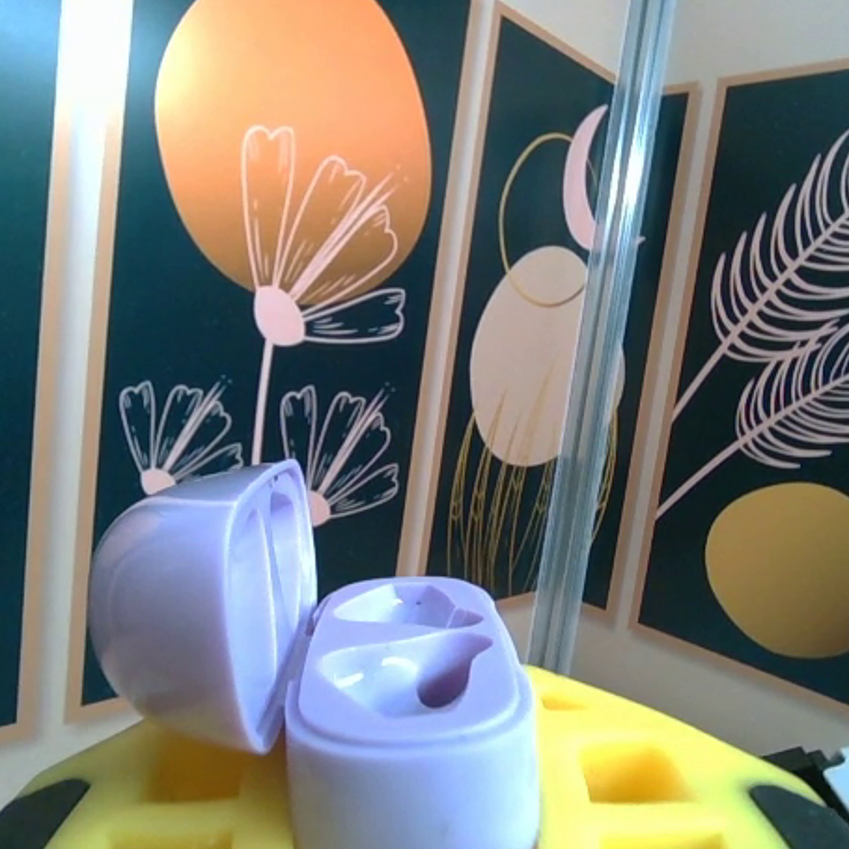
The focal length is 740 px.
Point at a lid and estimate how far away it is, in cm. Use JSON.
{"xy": [202, 581], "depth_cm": 6.1}
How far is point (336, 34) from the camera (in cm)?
58.2
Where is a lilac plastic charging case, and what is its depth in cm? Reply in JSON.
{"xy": [398, 689], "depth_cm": 6.9}
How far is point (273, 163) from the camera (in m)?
0.564
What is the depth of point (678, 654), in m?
0.834
